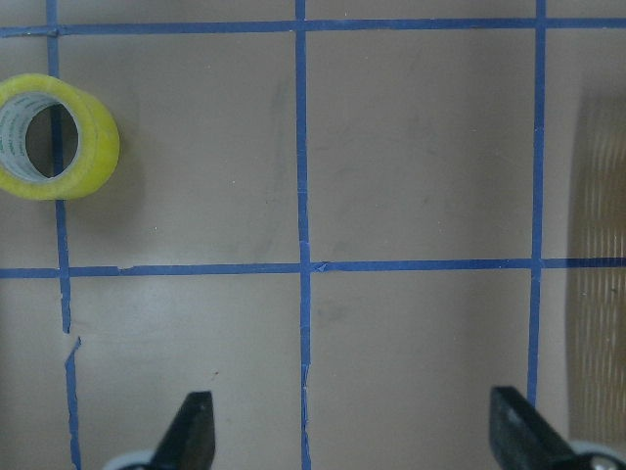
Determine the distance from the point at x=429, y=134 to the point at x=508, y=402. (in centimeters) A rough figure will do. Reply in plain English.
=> Approximately 36 cm.
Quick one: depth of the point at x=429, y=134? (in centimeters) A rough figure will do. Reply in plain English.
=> The point at x=429, y=134 sits about 46 cm away.
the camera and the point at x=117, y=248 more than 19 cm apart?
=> yep
